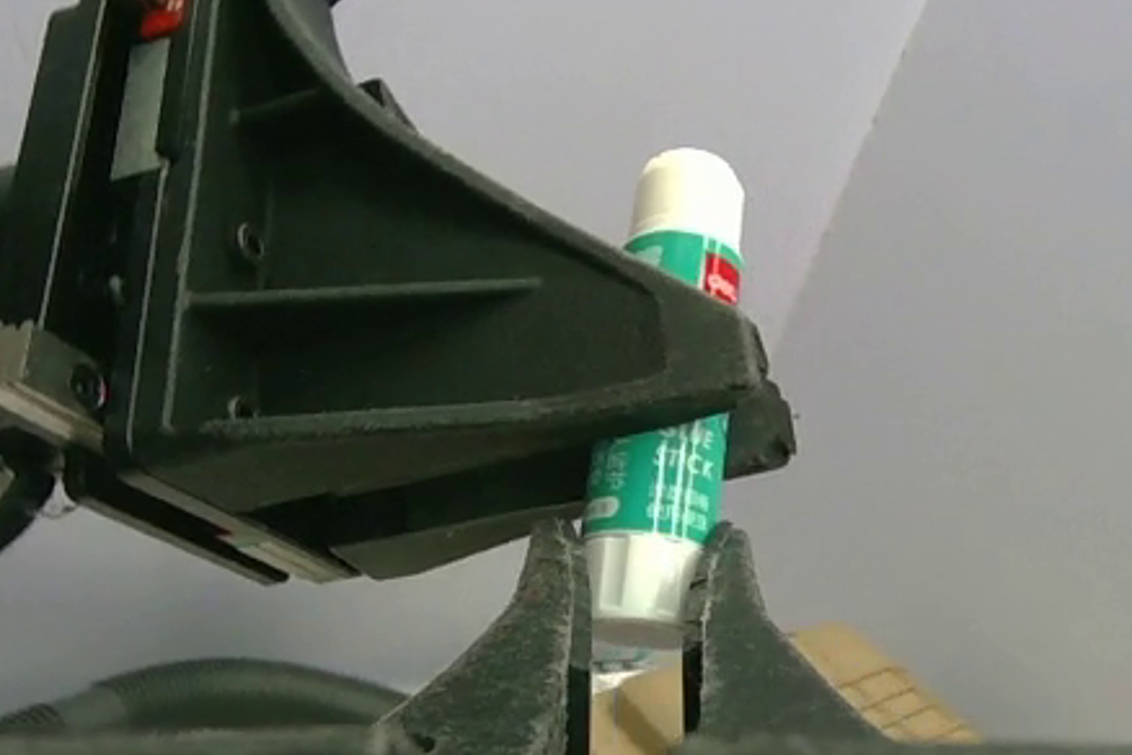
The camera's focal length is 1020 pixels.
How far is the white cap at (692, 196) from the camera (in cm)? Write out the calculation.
Actual size ≈ 1.7 cm
Opposite edges: (636, 188), (744, 204)
Apparent size = √((744 - 636)² + (204 - 188)²) = 109 px
Depth = focal length × actual size / apparent size = 1020 × 1.7 / 109 = 15.9 cm
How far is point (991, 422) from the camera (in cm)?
71.5
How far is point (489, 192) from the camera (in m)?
0.150
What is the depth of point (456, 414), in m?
0.134
